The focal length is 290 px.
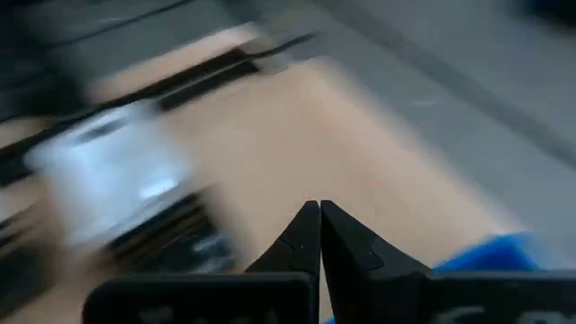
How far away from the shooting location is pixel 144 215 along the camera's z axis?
36.5 centimetres

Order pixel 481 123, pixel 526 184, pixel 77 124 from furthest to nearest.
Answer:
pixel 481 123
pixel 526 184
pixel 77 124

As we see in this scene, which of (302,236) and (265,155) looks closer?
(302,236)

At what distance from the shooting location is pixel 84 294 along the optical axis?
1.231 ft

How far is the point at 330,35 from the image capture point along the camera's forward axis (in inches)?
82.01

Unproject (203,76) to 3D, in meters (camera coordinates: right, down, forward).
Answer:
(-0.183, -0.178, 0.596)

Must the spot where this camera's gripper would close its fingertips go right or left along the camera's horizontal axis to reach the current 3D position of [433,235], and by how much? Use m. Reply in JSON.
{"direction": "right", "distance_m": 0.174}

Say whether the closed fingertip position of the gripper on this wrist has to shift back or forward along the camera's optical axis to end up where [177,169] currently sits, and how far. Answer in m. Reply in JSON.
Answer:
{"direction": "forward", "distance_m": 0.270}

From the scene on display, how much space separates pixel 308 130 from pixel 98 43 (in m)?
2.398

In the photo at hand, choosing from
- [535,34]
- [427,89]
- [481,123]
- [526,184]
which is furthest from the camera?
[535,34]

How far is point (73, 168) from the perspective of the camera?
415 mm

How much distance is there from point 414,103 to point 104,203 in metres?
1.653

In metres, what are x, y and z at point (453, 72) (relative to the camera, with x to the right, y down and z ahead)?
(0.991, -0.562, 1.795)

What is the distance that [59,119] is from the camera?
0.475 m

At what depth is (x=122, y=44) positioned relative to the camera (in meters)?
2.150

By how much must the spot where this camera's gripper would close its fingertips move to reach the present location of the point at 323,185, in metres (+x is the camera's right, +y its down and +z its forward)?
(0.035, 0.015, 0.329)

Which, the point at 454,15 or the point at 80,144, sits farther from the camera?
the point at 454,15

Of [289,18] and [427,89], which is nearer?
[427,89]

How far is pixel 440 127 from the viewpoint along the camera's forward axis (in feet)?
5.139

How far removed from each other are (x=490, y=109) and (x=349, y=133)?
153.1cm

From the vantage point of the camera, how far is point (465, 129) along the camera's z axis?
1547mm

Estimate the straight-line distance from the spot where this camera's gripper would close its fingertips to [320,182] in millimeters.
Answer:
334

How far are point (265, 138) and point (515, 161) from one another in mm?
1469

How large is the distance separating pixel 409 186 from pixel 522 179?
1.324 metres

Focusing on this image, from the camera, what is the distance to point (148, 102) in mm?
563

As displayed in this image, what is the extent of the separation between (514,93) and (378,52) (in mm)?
829

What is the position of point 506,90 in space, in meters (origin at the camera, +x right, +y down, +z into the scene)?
(1.240, -0.423, 1.681)
